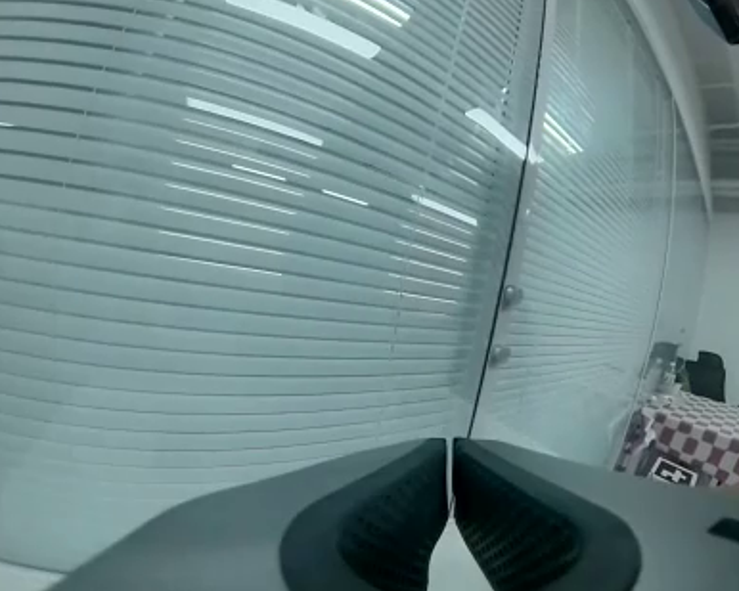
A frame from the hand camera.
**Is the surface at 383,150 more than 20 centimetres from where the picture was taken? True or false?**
True

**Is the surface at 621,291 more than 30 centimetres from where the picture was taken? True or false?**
True

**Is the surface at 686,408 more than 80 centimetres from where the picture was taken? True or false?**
True

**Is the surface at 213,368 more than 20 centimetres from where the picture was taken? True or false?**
True

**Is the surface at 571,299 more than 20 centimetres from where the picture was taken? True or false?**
True

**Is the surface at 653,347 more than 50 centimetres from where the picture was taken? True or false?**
True

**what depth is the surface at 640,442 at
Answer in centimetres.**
~102.7 centimetres

